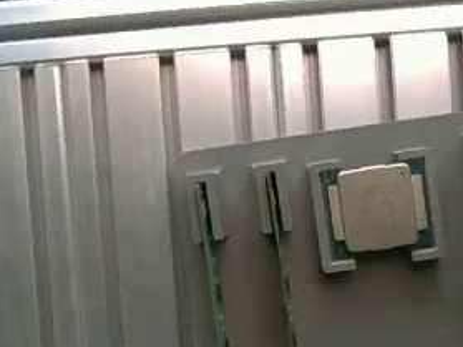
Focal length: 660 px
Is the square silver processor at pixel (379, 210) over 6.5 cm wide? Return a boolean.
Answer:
False
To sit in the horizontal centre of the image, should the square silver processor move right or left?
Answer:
left
